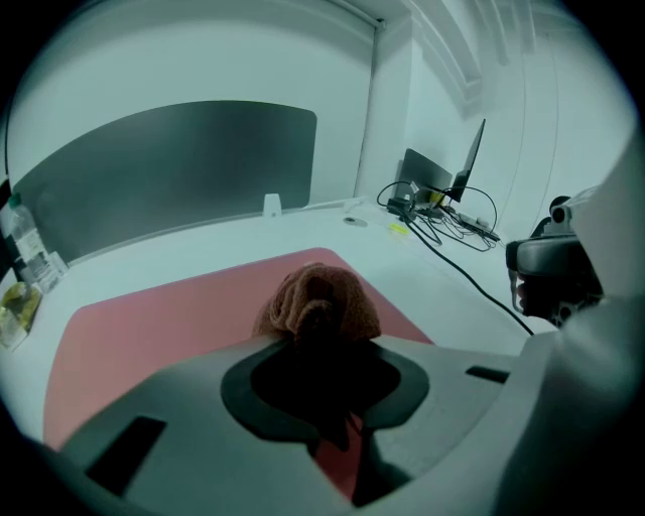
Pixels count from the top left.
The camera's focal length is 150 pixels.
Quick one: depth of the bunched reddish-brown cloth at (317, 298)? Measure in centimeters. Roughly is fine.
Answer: 9
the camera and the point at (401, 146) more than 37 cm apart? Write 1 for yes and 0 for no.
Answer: 1
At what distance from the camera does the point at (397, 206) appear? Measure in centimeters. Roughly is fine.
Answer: 38
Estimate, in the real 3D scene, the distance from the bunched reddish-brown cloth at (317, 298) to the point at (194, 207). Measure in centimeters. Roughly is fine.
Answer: 33
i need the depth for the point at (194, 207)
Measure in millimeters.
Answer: 249
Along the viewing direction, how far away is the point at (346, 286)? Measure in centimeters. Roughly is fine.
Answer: 9
